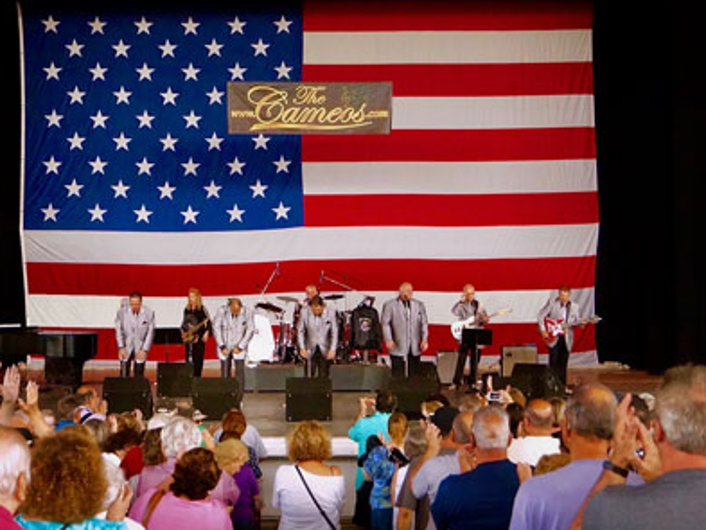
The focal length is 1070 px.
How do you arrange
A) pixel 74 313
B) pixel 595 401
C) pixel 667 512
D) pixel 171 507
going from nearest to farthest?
pixel 667 512 < pixel 595 401 < pixel 171 507 < pixel 74 313

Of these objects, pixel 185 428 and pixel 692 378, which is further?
pixel 185 428

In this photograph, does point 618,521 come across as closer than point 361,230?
Yes

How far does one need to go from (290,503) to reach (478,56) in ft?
40.7

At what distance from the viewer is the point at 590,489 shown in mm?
3103

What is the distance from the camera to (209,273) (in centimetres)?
1613

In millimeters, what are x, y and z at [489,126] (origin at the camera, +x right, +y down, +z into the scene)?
(2056, -2087, 16215)

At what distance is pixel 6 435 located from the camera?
8.40 ft

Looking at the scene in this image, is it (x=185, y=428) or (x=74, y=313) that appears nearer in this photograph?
(x=185, y=428)

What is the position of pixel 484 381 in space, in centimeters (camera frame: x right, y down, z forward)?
(160, 143, 1307)

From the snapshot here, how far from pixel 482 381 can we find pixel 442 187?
3849mm

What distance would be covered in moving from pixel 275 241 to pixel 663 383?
1359 cm

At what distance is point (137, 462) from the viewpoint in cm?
521

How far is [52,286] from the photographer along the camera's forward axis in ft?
52.5

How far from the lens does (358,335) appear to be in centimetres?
1372

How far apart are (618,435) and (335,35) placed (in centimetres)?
1400

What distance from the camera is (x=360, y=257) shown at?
53.0 ft

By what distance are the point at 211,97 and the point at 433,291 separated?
453 cm

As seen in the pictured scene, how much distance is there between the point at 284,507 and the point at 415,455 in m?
0.70

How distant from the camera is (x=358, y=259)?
16.1 metres

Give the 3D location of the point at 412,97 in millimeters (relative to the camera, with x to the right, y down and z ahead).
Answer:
(895, -2530, 16240)

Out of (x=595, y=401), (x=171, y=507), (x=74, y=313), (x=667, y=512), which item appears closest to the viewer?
(x=667, y=512)

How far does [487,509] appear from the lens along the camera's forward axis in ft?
12.4
